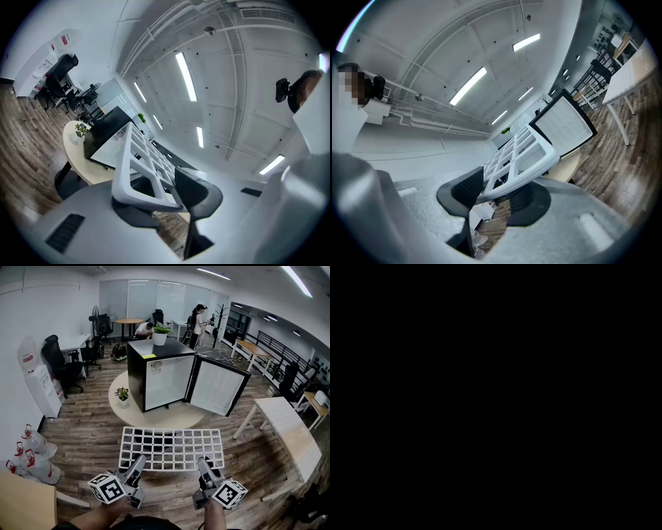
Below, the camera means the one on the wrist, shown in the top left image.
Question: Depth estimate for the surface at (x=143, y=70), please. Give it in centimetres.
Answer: Approximately 345.3 centimetres

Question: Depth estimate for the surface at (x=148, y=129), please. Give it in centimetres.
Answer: Approximately 596.7 centimetres

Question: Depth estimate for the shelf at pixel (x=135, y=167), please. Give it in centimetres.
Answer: Approximately 6.5 centimetres

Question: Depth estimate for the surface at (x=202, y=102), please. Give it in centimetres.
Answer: Approximately 268.0 centimetres

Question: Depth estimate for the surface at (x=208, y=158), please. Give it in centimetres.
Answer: Approximately 373.8 centimetres

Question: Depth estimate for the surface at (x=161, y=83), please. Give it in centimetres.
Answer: Approximately 348.1 centimetres

